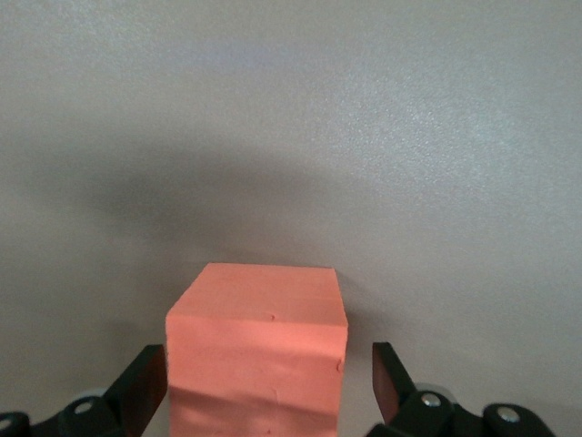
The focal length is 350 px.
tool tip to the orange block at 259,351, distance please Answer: 0.051 m
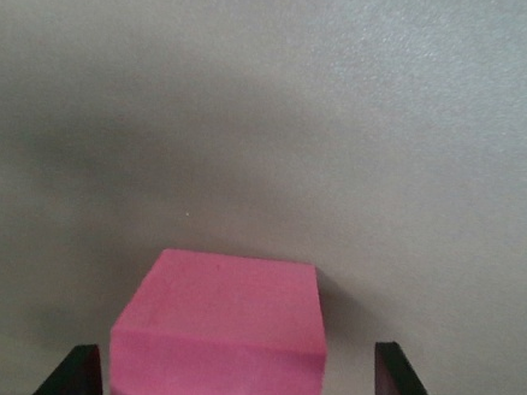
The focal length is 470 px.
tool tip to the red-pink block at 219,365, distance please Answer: 0.045 m
